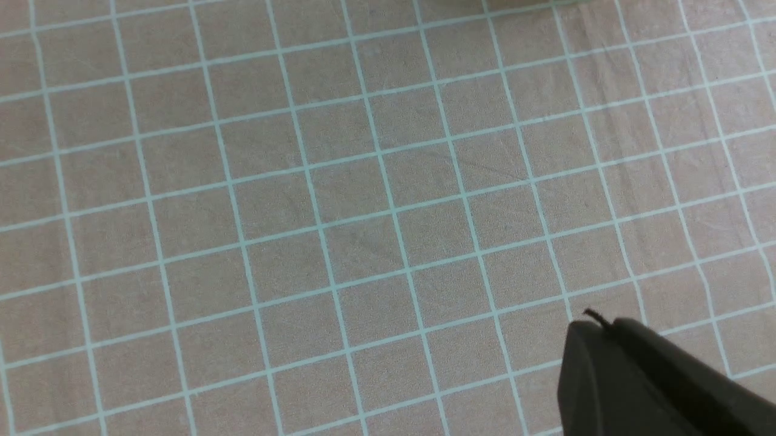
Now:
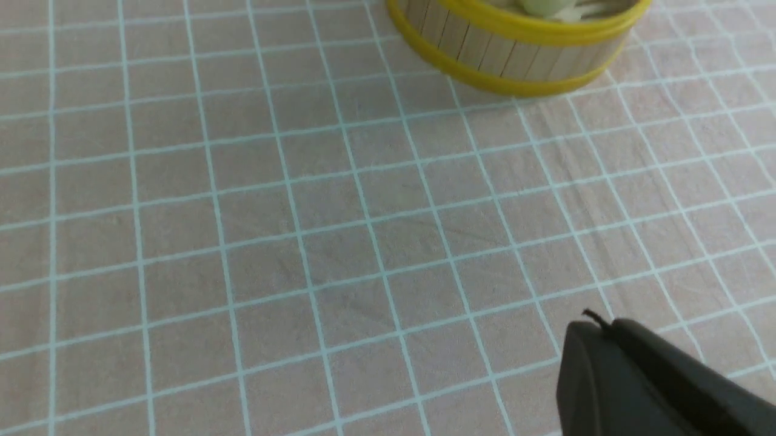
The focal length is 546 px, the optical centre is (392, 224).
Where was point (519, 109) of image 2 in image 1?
[556, 12]
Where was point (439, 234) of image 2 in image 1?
[453, 167]
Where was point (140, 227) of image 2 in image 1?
[148, 160]
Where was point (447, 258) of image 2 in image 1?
[460, 193]
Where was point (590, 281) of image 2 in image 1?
[608, 218]
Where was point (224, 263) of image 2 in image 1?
[233, 199]
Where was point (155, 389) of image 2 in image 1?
[177, 320]
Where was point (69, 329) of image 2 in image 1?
[90, 265]
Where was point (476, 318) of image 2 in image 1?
[485, 256]
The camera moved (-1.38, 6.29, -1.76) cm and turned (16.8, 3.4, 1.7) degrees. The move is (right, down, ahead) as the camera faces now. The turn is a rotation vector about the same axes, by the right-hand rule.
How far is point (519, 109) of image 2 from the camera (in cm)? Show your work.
In image 1: (556, 12)
Lens distortion: small
With the camera's turn undone = (556, 12) rotated by (-16.8, -3.4, -1.7) degrees = (508, 180)
Parallax in y = 180 - 109 = 71 px
Pixels from centre = 180 - 224 = -44 px
Depth = (focal length * move down - pixels from centre * move ahead) / parallax = (546 * 6.29 - (-44) * (-1.76)) / 71 = (3434.34 - 77.44) / 71 = 3356.9 / 71 = 47.3 cm
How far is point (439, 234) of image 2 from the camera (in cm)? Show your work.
In image 1: (453, 167)
Lens distortion: small
With the camera's turn undone = (453, 167) rotated by (-16.8, -3.4, -1.7) degrees = (421, 327)
Parallax in y = 327 - 234 = 93 px
Pixels from centre = 327 - 224 = 103 px
Depth = (focal length * move down - pixels from centre * move ahead) / parallax = (546 * 6.29 - 103 * (-1.76)) / 93 = (3434.34 - (-181.28)) / 93 = 3615.62 / 93 = 38.9 cm
